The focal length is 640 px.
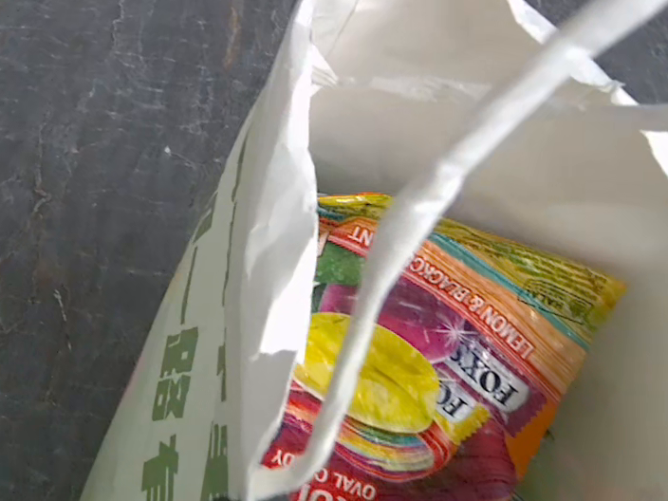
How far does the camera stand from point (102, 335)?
0.345 meters

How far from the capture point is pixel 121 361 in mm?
343

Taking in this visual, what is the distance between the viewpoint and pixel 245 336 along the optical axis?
0.322ft

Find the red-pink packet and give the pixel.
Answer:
(416, 415)

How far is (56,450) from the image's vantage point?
0.318 metres

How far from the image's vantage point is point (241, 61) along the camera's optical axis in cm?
44.4

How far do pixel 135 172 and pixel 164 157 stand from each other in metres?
0.021

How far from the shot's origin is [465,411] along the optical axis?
0.236 meters

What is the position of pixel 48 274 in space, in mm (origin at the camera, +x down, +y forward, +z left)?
(12, 349, 164)

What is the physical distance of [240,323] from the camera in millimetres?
99

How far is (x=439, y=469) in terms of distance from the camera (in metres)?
0.233

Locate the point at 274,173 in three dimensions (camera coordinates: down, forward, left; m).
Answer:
(-0.013, 0.106, 0.011)
